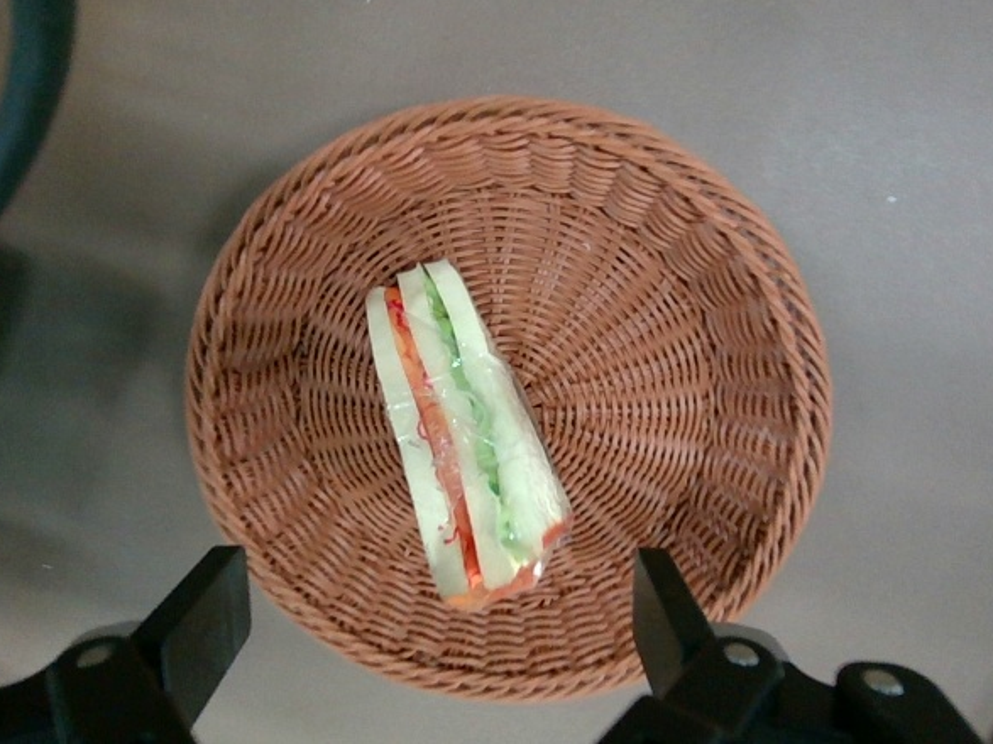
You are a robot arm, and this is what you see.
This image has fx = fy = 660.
I need to line up with the basket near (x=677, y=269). How far sideways, in centimeters? Leave out the unit. Count right as positive.

10.0

Along the approach direction, how far must the gripper still advance to reach the sandwich, in centimeters? Leave out the unit.

9.9

As seen by the hand camera, should the hand move up or down to line up on the basket?

up

